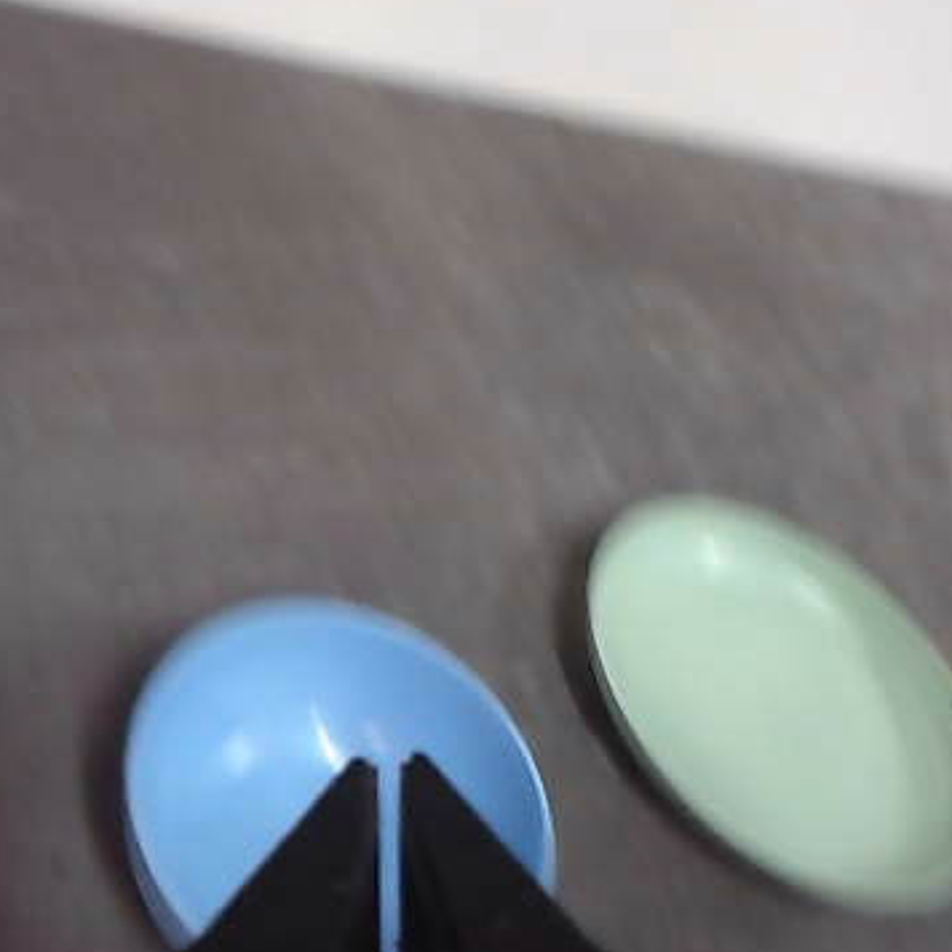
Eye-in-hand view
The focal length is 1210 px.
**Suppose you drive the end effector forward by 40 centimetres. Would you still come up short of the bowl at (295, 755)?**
no

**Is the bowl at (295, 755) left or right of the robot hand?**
left

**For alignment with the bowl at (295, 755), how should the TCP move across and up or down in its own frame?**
3.3 centimetres to the left, 15.2 centimetres down

